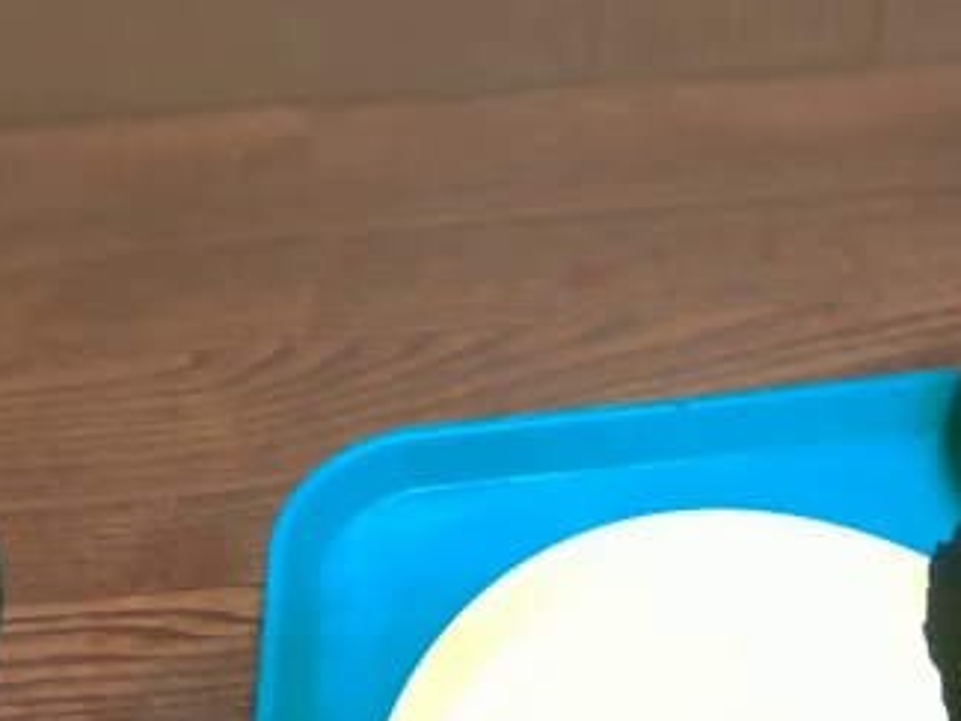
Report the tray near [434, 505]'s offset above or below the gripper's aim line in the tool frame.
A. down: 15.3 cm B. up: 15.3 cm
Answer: A
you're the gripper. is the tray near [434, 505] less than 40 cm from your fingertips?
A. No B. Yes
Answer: B
